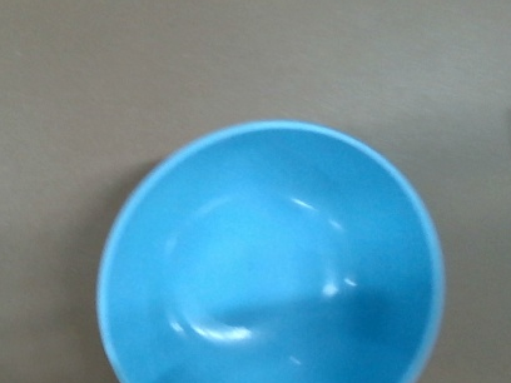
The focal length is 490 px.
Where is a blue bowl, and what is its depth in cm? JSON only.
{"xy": [271, 289], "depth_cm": 23.9}
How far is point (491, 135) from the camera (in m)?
0.242
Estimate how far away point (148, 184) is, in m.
0.178
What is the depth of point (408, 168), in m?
0.241
